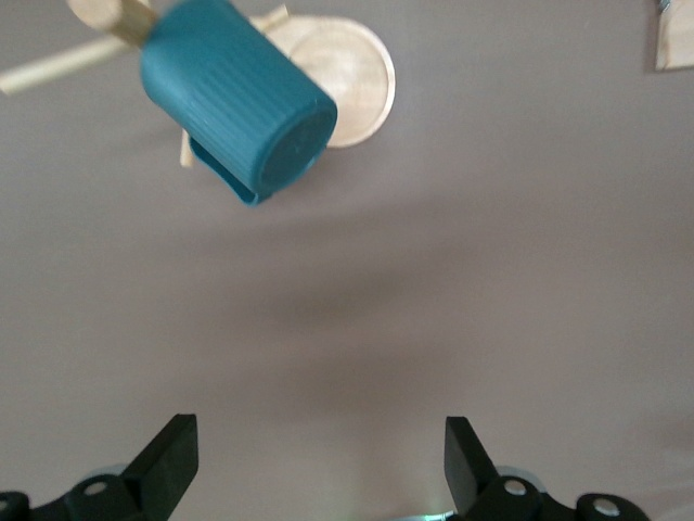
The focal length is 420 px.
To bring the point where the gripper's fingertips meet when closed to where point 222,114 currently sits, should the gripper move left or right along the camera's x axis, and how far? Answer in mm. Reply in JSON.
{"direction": "left", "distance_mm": 61}

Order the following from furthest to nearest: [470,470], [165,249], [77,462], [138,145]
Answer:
[77,462], [165,249], [138,145], [470,470]

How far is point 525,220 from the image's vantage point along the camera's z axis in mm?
534

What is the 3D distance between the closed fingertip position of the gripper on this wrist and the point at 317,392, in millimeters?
442

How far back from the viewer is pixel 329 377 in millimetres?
584

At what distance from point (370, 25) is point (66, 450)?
694 mm

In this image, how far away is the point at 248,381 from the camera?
1.900 ft

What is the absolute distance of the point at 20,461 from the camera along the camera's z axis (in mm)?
596

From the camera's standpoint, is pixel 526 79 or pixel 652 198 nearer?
pixel 526 79

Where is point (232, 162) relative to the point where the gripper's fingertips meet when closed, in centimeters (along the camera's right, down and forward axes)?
(-6.0, -12.3, 8.5)

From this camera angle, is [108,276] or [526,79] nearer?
[526,79]

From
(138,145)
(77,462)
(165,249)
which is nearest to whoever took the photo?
(138,145)

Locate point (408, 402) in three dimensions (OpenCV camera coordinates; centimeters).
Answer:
(8.3, 19.6, 60.2)

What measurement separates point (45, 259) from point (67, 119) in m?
0.174

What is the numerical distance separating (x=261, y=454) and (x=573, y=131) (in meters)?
0.604

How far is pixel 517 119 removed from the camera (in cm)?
49.8

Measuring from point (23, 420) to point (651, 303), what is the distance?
88.5 centimetres

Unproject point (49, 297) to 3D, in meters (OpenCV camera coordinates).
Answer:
(-0.383, 0.042, 0.530)

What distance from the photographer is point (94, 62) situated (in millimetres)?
259

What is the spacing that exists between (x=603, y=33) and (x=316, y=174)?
0.366 m

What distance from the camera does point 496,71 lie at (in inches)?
18.93

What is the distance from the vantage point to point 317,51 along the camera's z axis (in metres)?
0.452

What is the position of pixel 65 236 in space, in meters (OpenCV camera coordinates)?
(-0.348, -0.035, 0.509)

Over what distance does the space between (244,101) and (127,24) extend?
0.069 meters

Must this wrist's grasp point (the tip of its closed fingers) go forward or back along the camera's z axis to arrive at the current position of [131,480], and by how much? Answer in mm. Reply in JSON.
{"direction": "back", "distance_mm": 52}

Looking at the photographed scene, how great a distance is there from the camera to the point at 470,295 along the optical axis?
1.836 feet

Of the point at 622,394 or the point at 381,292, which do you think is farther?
the point at 622,394
